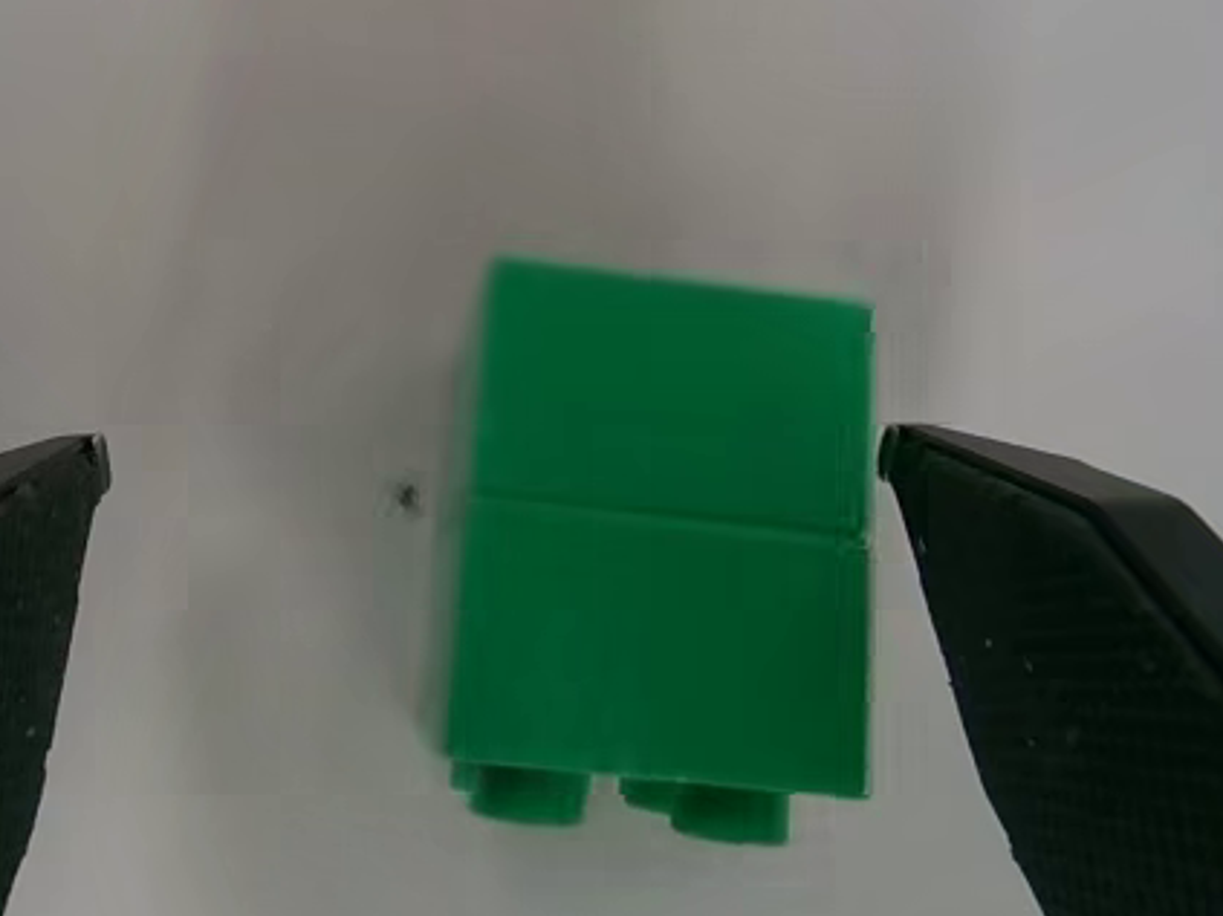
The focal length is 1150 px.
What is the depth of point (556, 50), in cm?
13.5
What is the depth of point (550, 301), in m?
0.097
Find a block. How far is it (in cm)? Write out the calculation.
Pixel: (663, 562)
Opposite edges: (455, 540), (868, 564)
Span in the image = √((868 - 455)² + (564 - 540)²) = 414 px
True span ≈ 3.3 cm
Distance from the camera = focal length × true span / span in the image = 1150 × 3.3 / 414 = 9.2 cm
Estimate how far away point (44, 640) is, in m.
0.087
